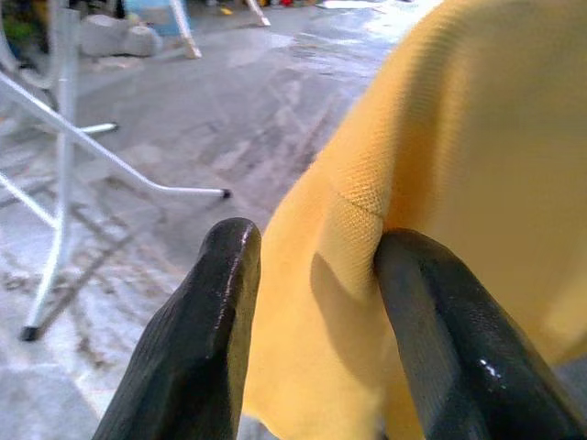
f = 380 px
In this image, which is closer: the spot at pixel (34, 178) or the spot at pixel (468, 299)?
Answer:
the spot at pixel (468, 299)
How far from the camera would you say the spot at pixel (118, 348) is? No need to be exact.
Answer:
About 31 inches.
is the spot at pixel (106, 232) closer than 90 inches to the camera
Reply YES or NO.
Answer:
YES
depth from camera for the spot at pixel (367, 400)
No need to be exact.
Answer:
5 inches.
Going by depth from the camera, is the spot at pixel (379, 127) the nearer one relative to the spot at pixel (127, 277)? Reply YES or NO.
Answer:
YES
